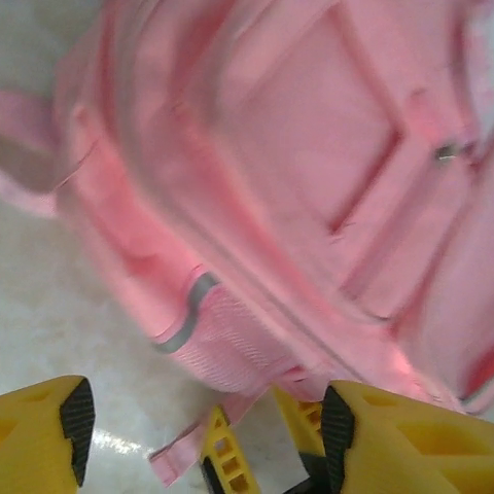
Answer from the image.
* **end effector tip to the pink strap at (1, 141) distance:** 190 mm
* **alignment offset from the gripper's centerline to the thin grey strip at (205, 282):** 1 mm to the left and 35 mm down
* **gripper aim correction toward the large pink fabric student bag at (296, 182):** 40 mm to the right and 19 mm up
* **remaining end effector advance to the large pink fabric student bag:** 109 mm
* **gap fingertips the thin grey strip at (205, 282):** 118 mm
